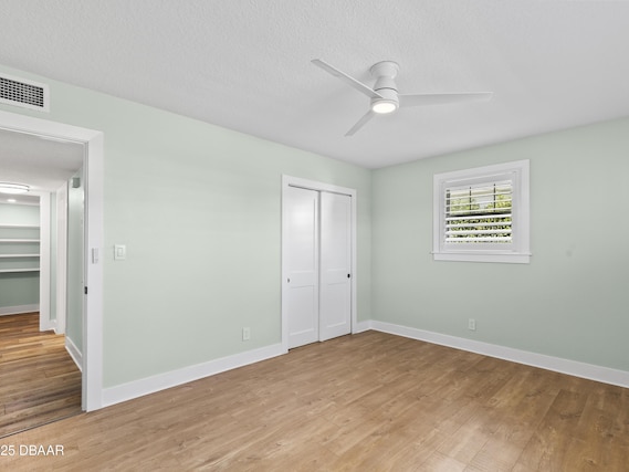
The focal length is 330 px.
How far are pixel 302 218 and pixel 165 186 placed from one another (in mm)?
1780

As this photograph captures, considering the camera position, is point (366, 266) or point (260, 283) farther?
point (366, 266)

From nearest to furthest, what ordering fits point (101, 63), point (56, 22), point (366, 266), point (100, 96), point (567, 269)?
point (56, 22)
point (101, 63)
point (100, 96)
point (567, 269)
point (366, 266)

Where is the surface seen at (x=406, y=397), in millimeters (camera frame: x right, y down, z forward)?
(809, 1416, 2848)

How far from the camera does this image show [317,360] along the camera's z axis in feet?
12.4

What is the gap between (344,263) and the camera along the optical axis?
493 centimetres

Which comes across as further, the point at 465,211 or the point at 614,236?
the point at 465,211

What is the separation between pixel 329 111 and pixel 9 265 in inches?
284

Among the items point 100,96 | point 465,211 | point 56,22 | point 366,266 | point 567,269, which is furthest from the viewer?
point 366,266

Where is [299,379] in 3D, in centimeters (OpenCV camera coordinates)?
(-15, 142, 326)

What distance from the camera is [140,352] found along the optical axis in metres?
2.96

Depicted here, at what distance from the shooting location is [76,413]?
264cm

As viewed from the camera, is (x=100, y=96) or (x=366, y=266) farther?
(x=366, y=266)

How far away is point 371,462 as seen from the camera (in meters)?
1.99

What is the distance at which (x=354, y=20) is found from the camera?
1802 millimetres

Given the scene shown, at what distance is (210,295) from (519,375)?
3.28 meters

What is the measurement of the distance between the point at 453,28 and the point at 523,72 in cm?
83

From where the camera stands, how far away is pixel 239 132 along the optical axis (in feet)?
12.0

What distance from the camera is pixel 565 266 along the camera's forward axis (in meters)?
3.36

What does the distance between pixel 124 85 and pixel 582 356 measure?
4.89m

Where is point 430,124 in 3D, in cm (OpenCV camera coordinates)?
(119, -114, 330)

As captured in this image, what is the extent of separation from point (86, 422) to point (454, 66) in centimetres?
369

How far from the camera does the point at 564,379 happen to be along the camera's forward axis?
316 cm
